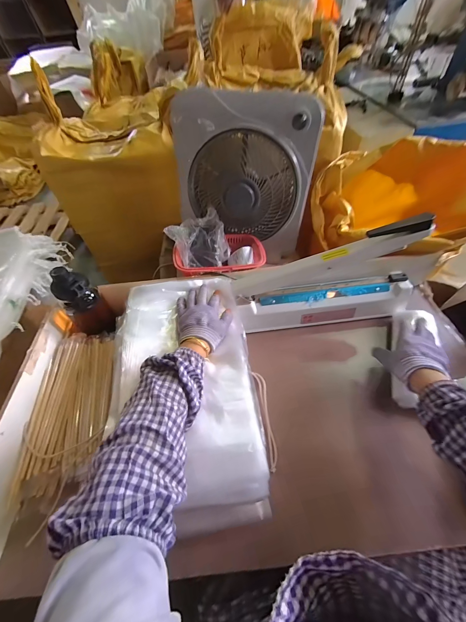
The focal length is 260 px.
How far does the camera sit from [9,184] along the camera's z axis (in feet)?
6.788

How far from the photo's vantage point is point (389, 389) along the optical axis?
50.7 cm

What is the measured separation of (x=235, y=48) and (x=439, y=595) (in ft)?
4.787

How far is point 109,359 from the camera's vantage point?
1.793 ft

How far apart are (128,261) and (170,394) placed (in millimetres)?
786

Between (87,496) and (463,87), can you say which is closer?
(87,496)

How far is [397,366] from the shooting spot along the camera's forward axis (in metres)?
0.425

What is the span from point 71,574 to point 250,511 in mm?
282

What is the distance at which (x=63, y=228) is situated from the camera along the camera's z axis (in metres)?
1.569

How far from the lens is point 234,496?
36.6 centimetres

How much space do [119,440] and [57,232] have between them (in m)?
1.676

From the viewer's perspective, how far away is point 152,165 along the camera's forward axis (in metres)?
0.756

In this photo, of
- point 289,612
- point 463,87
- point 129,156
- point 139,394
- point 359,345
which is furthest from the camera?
point 463,87

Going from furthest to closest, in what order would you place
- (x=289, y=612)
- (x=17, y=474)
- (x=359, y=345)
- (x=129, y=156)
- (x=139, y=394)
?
1. (x=129, y=156)
2. (x=359, y=345)
3. (x=17, y=474)
4. (x=139, y=394)
5. (x=289, y=612)

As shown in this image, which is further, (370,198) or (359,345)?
(370,198)

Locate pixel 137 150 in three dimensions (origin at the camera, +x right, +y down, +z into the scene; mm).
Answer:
(-266, -445, 714)

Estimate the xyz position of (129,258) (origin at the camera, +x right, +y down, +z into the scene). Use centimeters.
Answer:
(-40.2, -20.4, 99.7)

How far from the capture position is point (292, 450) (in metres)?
0.517

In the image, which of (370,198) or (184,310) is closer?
(184,310)

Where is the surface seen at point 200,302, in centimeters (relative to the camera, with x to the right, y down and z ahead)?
(-6.8, -1.8, 53.2)

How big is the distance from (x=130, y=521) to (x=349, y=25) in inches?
87.80

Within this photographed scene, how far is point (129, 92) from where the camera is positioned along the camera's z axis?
1.922 meters

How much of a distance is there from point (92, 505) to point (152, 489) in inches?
2.09
